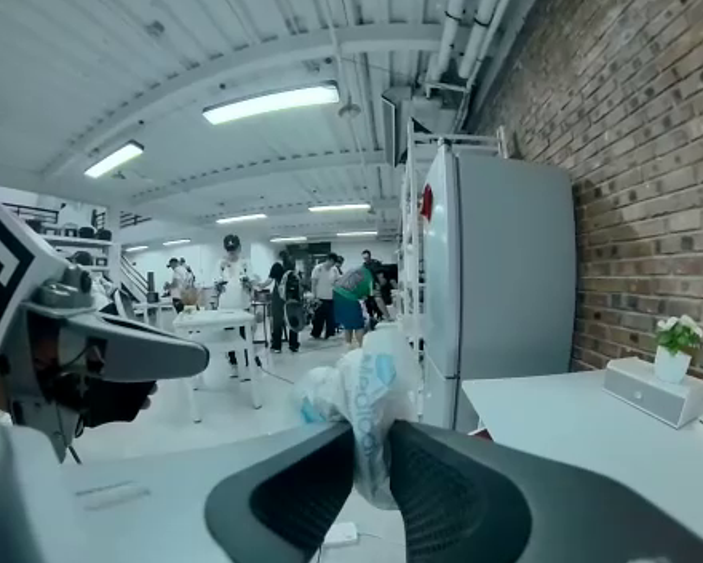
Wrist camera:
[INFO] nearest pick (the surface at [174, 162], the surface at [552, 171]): The surface at [552, 171].
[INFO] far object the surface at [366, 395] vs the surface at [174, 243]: The surface at [174, 243].
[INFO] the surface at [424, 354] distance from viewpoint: 1.23 m.
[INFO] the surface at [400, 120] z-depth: 2.12 m.
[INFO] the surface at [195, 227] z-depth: 4.34 m.
